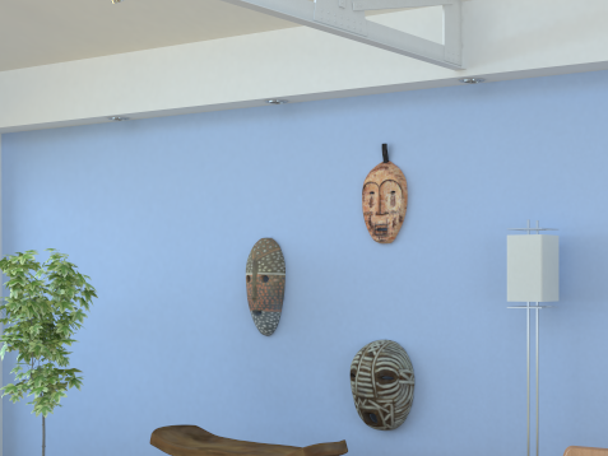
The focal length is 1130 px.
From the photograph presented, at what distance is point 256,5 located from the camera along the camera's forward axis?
4.11m

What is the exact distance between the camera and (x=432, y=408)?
5556mm

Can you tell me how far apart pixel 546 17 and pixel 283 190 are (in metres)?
1.82

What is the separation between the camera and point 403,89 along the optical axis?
18.7ft

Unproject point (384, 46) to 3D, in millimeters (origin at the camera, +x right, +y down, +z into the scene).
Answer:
(339, -762, 4780)

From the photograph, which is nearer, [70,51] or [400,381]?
[400,381]

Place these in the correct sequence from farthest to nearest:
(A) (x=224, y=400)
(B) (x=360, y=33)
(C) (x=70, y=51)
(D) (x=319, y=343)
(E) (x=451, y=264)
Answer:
(C) (x=70, y=51)
(A) (x=224, y=400)
(D) (x=319, y=343)
(E) (x=451, y=264)
(B) (x=360, y=33)

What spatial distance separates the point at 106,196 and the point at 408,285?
2253 mm

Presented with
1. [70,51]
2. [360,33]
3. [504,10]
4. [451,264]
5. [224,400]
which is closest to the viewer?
[360,33]

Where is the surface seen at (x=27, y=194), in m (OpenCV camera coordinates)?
(-1.76, -0.21, 7.50)

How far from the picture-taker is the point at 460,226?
5494 millimetres

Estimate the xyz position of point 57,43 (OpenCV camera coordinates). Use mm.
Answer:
(-1413, -1062, 6797)

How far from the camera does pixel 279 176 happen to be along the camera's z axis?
245 inches

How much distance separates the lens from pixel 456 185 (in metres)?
5.52

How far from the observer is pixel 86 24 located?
21.3 ft

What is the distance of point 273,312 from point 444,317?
3.45 ft

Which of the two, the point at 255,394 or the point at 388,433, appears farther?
the point at 255,394

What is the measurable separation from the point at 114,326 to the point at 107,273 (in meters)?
0.33

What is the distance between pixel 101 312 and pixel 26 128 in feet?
4.25

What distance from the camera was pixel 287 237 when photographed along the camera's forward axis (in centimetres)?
617

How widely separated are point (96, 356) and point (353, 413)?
1.96m

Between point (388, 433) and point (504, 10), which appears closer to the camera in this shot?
point (504, 10)

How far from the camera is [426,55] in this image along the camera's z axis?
16.6 ft
